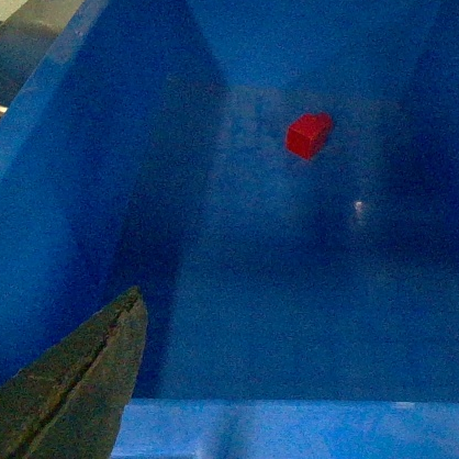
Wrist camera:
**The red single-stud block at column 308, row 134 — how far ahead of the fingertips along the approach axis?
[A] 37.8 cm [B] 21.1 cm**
A

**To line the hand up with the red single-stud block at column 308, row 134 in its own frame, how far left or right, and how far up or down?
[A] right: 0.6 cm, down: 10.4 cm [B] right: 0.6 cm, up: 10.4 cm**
A

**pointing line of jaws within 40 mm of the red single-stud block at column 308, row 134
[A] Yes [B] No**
B

